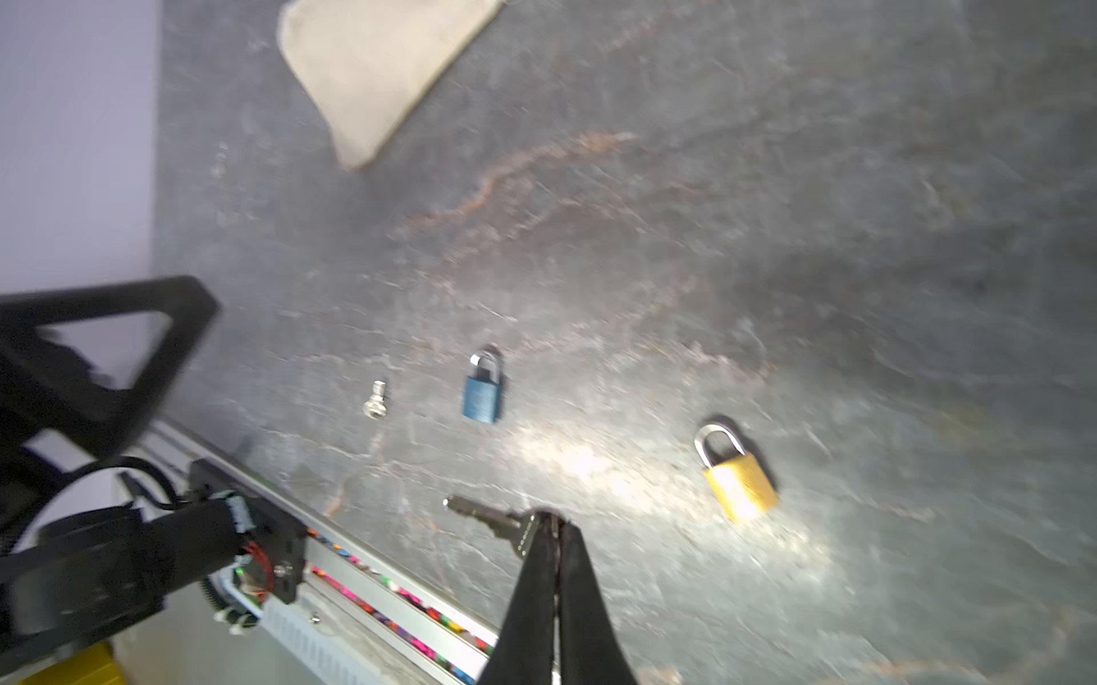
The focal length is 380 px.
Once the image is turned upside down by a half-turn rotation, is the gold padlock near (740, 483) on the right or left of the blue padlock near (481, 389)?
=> Left.
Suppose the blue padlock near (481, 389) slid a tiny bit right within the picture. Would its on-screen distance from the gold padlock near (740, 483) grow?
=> No.
